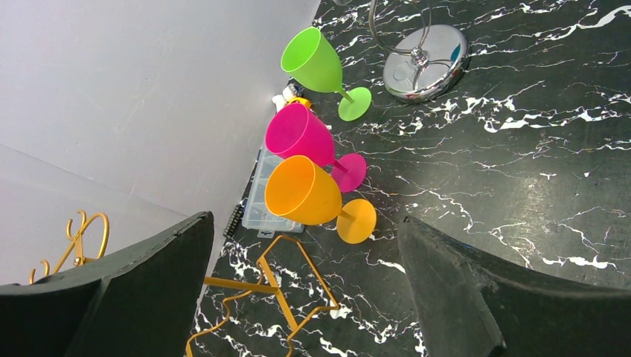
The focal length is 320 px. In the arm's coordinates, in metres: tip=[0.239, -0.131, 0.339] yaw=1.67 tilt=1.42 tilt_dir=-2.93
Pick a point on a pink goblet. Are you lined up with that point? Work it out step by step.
Pink goblet: at (307, 143)
Spot straight below the gripper: (479, 303)
Gap right in the image ~ -0.137 m
Gap up in the image ~ 0.205 m
Image right, in the arm's axes = (cos(yaw), sin(yaw)) = (cos(1.67), sin(1.67)) = (-0.099, 0.995)
Image up, in the arm's axes = (-sin(yaw), cos(yaw)) = (-0.995, -0.099)
Move = gap right * image right + gap up * image up = -0.137 * (-0.099, 0.995) + 0.205 * (-0.995, -0.099) = (-0.190, -0.157) m
Goal = tip + move = (0.239, -0.131) + (-0.190, -0.157) = (0.049, -0.288) m
Length of the move = sqrt((-0.190)**2 + (-0.157)**2) = 0.246 m
Lined up (within 0.02 m)? 0.246 >= 0.02, so no
